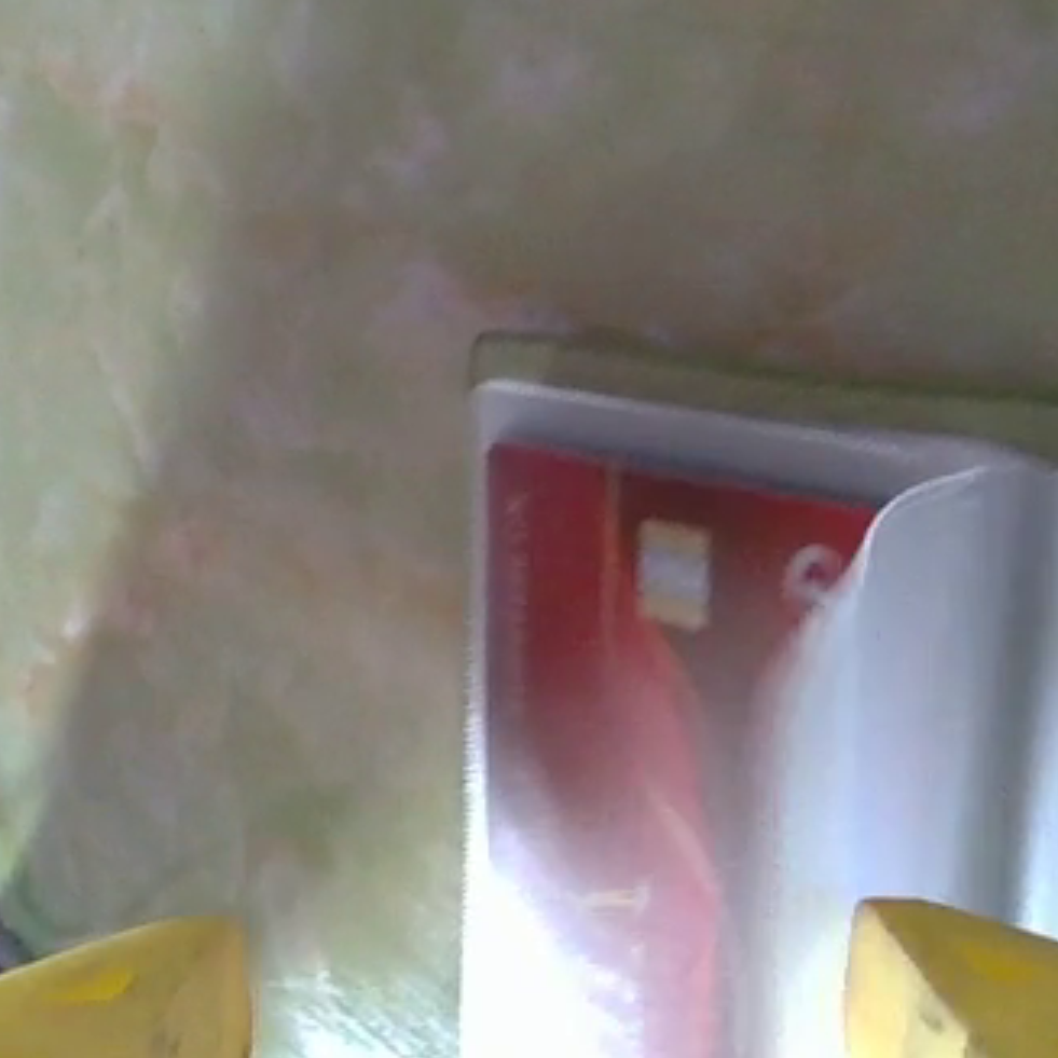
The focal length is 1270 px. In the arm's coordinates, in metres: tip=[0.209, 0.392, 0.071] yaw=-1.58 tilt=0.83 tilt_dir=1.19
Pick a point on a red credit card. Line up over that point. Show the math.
Red credit card: pixel (648, 596)
Going straight down, the gripper lands at: (870, 789)
Error right in the picture ≈ -0.025 m
Error up in the picture ≈ 0.017 m
Picture right, in the arm's axes = (cos(yaw), sin(yaw)) = (cos(-1.58), sin(-1.58)) = (-0.009, -1.000)
Picture up, in the arm's axes = (-sin(yaw), cos(yaw)) = (1.000, -0.009)
Move = error right × picture right + error up × picture up = -0.025 × (-0.009, -1.000) + 0.017 × (1.000, -0.009) = (0.017, 0.025) m
Target = tip + move = (0.209, 0.392) + (0.017, 0.025) = (0.226, 0.417) m
Distance to move = √(0.017² + 0.025²) = 0.030 m
Lined up before moving (within 0.02 m)? 0.030 ≥ 0.02, so no
